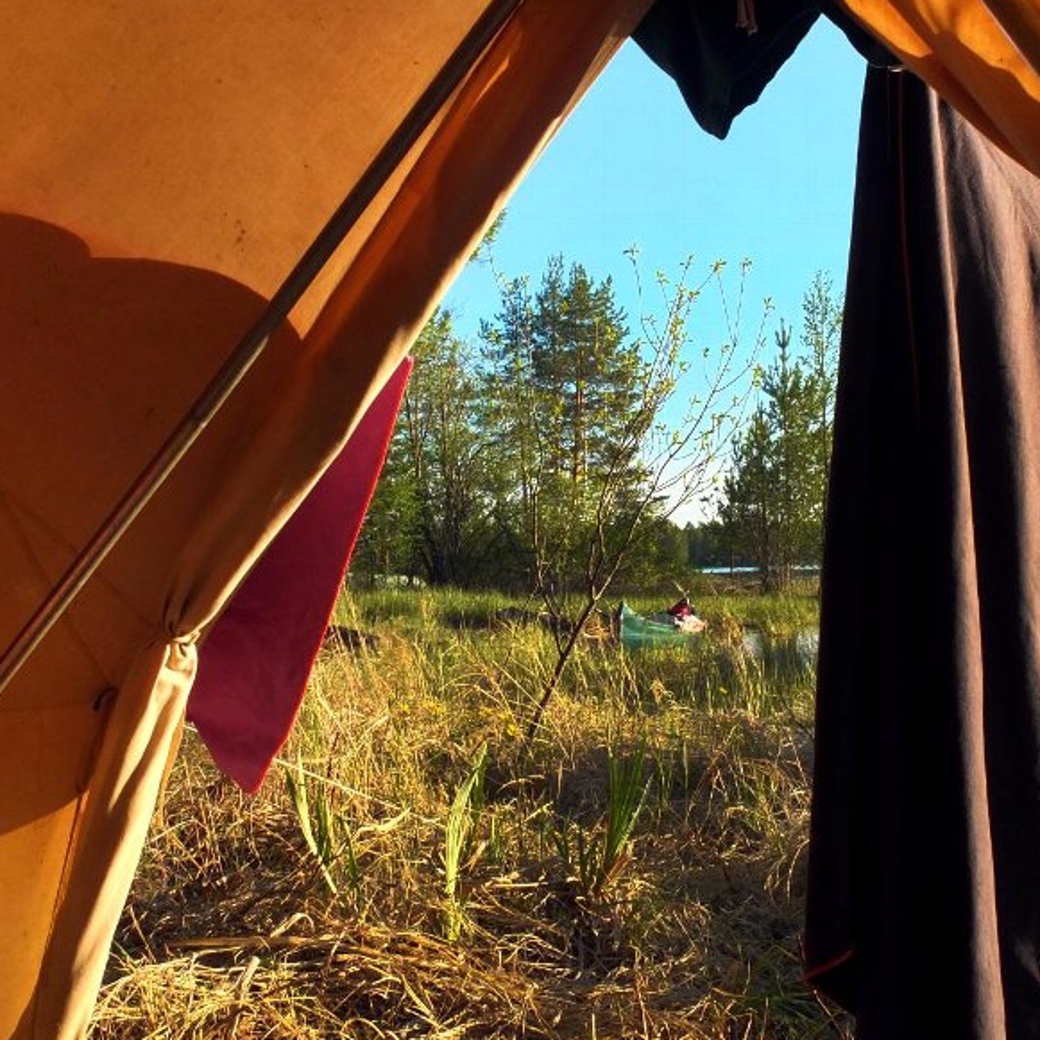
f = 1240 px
Work out how far the red fabric panel at (287, 605) is from the camera's viewpoint. [m] Roughly is fine.
Estimated at 1.8 metres.
